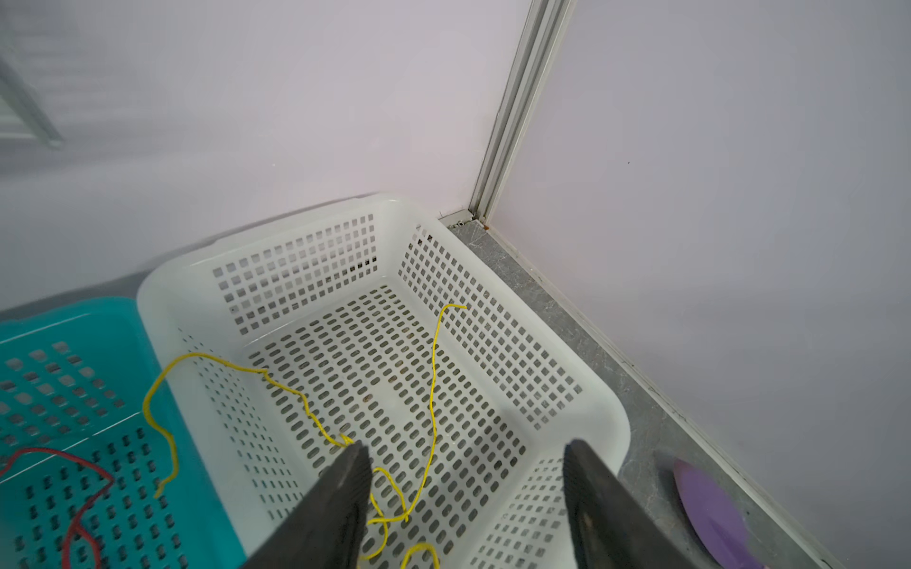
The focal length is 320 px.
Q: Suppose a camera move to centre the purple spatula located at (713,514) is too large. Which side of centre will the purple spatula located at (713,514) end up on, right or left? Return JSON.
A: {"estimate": "left"}
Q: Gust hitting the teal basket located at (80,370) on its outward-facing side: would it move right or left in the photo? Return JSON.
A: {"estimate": "right"}
